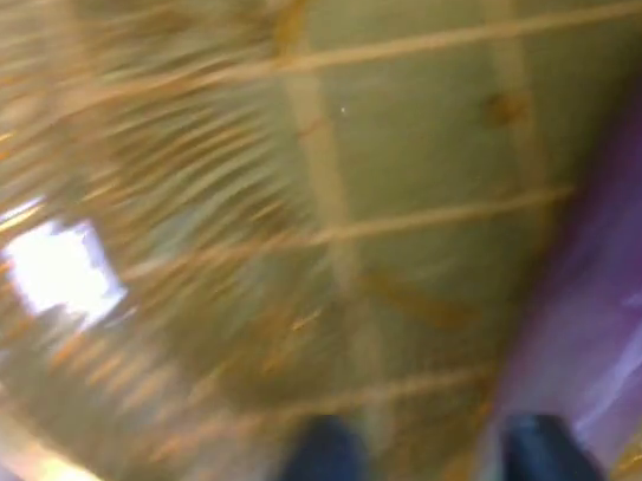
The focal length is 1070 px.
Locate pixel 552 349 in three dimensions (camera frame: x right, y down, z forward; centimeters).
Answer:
(5.2, 2.4, 23.6)

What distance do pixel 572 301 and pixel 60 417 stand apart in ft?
0.384

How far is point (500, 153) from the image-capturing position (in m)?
0.243

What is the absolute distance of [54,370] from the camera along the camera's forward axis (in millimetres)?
243

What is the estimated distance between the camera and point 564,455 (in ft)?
0.335

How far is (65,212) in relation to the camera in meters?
0.236

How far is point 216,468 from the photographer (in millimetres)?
248

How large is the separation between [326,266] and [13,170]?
70 mm

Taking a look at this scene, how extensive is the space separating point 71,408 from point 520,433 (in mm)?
157

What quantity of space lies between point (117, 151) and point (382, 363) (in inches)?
3.01

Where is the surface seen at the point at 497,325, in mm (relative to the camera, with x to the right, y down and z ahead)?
(41, 20, 249)

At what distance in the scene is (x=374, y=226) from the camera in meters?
0.244

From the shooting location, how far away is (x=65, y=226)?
0.237 metres

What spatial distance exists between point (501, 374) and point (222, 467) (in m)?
0.068

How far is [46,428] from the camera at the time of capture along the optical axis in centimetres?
24.6

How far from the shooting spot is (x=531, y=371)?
0.239m

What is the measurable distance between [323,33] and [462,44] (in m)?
0.032

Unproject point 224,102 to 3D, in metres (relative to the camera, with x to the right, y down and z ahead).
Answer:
(-0.021, -0.030, 0.236)
